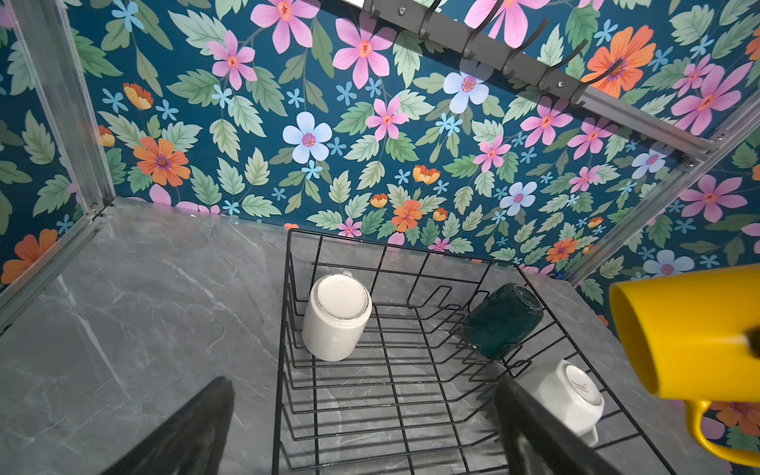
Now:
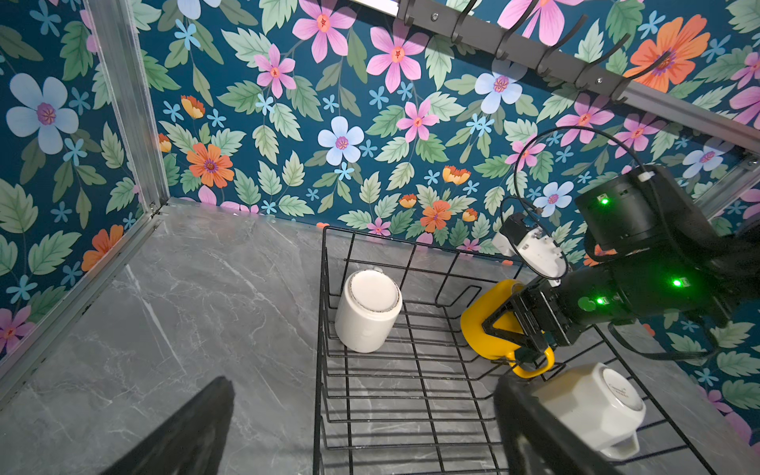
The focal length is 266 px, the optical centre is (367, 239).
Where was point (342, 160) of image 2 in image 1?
[310, 158]
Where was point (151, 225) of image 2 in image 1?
[91, 228]
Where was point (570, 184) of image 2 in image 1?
[534, 184]
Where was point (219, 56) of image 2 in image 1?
[166, 40]
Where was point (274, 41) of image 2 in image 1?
[230, 27]
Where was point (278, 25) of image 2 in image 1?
[234, 10]
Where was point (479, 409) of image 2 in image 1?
[451, 411]
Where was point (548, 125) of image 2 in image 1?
[513, 126]
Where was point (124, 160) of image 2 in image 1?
[55, 154]
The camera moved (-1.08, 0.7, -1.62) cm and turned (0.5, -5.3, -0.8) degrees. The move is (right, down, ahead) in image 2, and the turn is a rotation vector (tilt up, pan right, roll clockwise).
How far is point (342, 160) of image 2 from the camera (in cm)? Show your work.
Same point in image 1: (310, 158)
Lens distortion: small
With the camera's turn undone = (310, 158) rotated by (-0.5, 5.3, 0.8) degrees = (337, 161)
Parallax in x = 337 - 342 = -5 px, too small to triangulate
Depth ~ 54.0 cm
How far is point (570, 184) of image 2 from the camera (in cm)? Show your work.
Same point in image 1: (534, 184)
Lens distortion: small
With the camera's turn undone = (534, 184) rotated by (-0.5, 5.3, 0.8) degrees = (571, 186)
Parallax in y = 186 - 184 = 2 px, too small to triangulate
Depth ~ 59.8 cm
